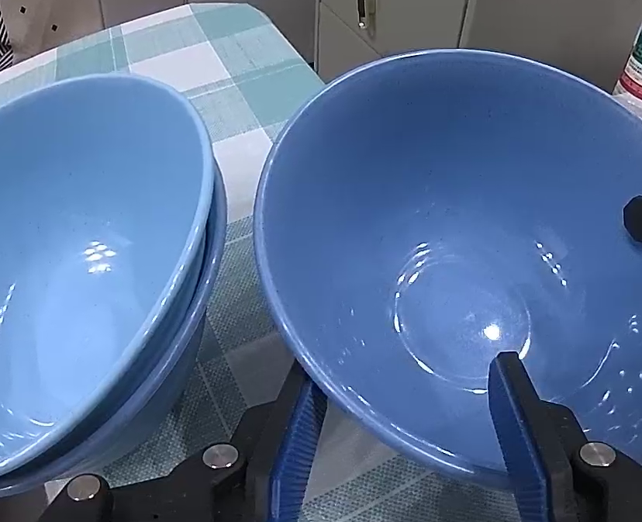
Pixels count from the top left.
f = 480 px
From this vantage point, how far off is the surface at (373, 92), in centimeters? Leave out the unit. 17.4
distance from the surface at (540, 295) to the surface at (219, 55), in centimeters? Leave out the unit. 32.6
Of the surface at (219, 55) and the surface at (343, 162), which sits deeper in the scene? surface at (219, 55)
Tell me the distance from the camera to the surface at (191, 276). [centimeters] Leave out the unit. 12.4
With the surface at (540, 295) as zero, what's the depth of the surface at (69, 69), in centimeters? Leave out the unit. 19.2
Report the depth value at the surface at (334, 463). [centimeters] Leave out the unit. 18.2
Give an estimate of the distance between the surface at (69, 69) and the surface at (343, 162). [centimeters] Leave out the unit. 36.1
